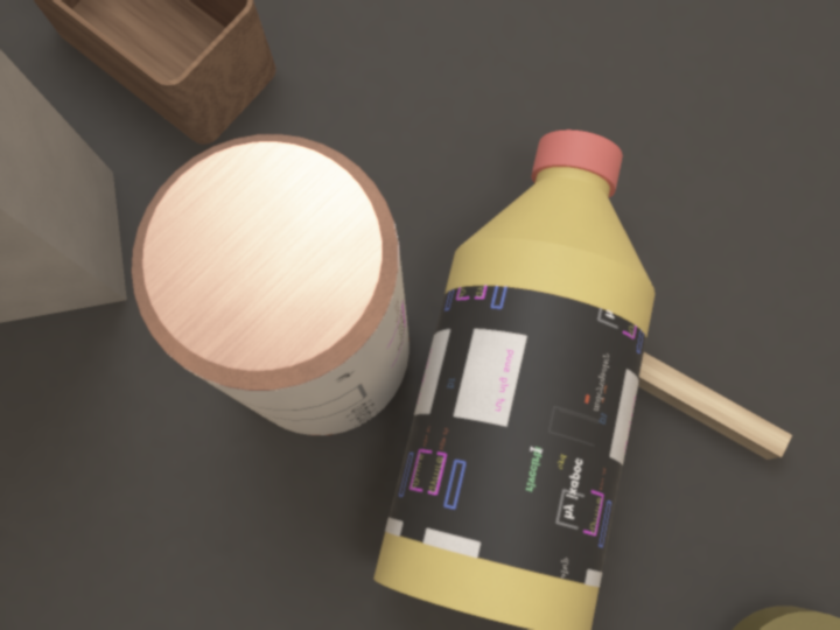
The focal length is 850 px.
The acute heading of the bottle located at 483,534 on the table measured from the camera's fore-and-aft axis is 16 degrees.
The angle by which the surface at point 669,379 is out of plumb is 90 degrees.
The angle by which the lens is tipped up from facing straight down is 13 degrees.
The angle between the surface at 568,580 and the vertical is 52 degrees.
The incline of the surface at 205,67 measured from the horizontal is 90 degrees.
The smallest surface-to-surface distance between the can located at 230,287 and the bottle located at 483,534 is 0.9 cm.
